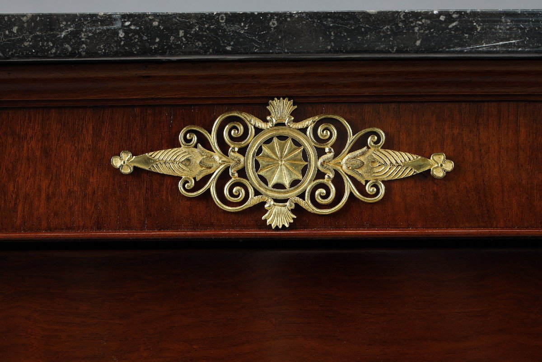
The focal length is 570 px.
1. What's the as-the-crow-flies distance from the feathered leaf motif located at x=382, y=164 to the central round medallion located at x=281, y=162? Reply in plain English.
The distance separating the feathered leaf motif located at x=382, y=164 and the central round medallion located at x=281, y=162 is roughly 0.06 meters.
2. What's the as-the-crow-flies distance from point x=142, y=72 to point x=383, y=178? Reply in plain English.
The distance separating point x=142, y=72 and point x=383, y=178 is roughly 0.15 meters.
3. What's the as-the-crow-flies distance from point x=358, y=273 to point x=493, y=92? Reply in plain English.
The distance separating point x=358, y=273 and point x=493, y=92 is roughly 0.15 meters.
